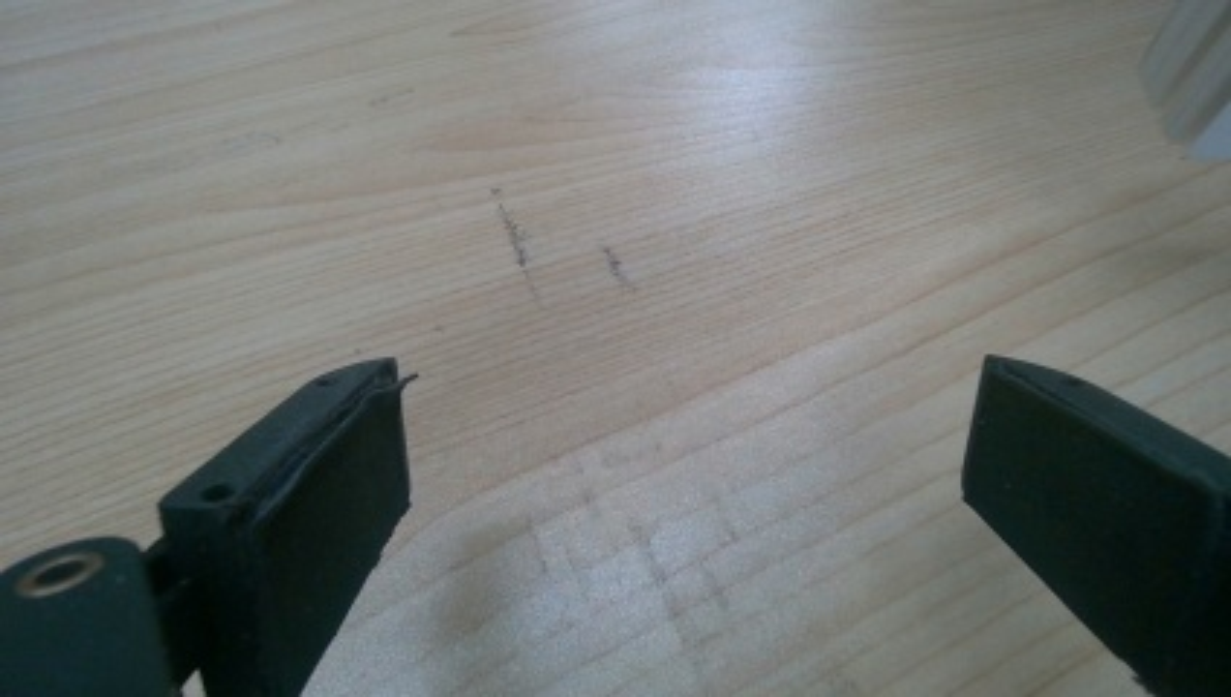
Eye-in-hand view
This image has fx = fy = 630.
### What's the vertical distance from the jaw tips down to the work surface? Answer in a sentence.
To bring its tips level with the work surface, the hand must descend 0.02 m.

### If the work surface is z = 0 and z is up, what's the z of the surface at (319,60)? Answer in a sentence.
Relative to the work surface, the height of the surface at (319,60) is 0.00 m.

